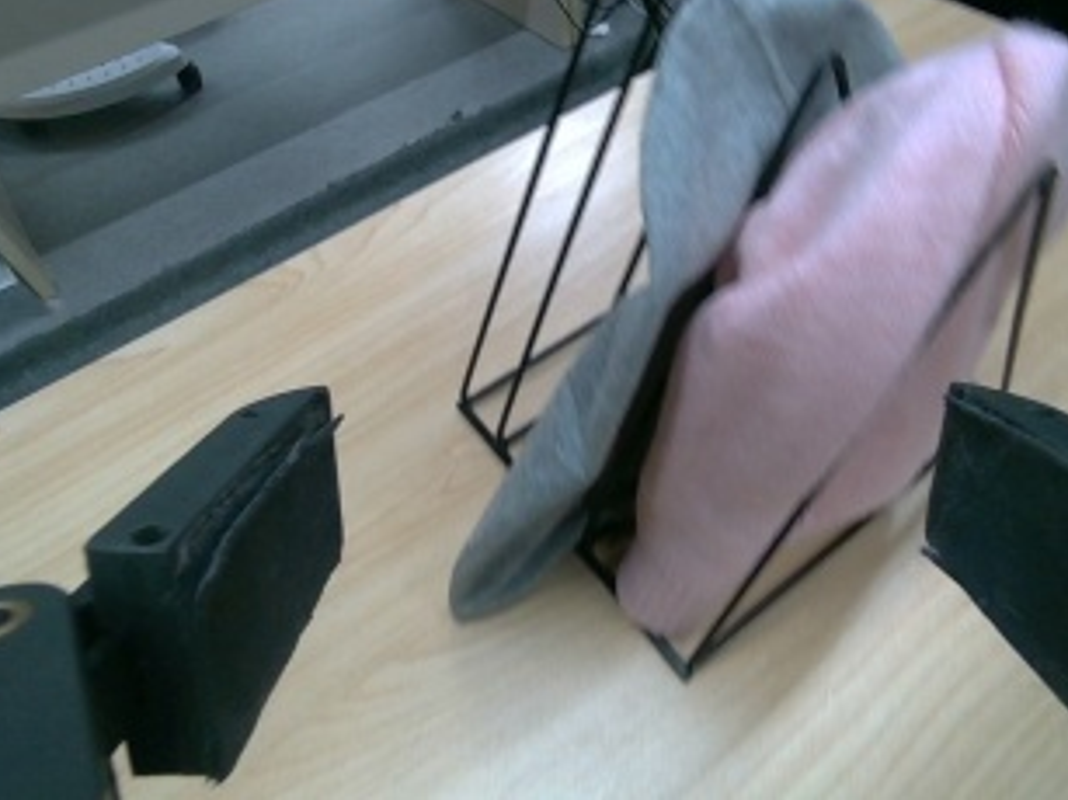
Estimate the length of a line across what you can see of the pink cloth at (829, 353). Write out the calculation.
Physical span: about 20.8 cm
Edges: (674, 634), (1010, 28)
Span in the image = sqrt((1010 - 674)^2 + (634 - 28)^2) = 693 px
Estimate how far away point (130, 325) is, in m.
1.231
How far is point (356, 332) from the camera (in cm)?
39.4
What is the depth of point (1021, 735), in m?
0.258
